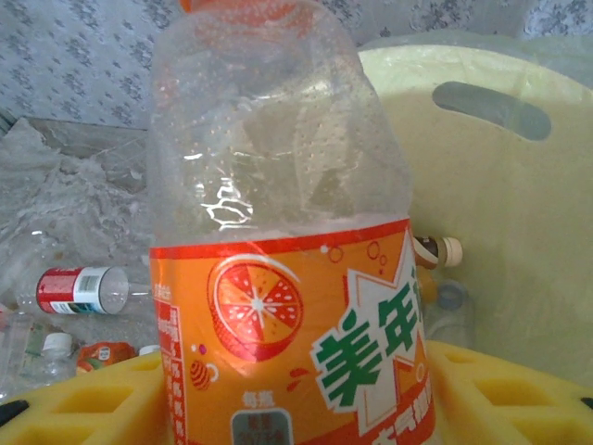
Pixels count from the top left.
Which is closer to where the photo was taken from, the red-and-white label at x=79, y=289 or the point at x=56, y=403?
the point at x=56, y=403
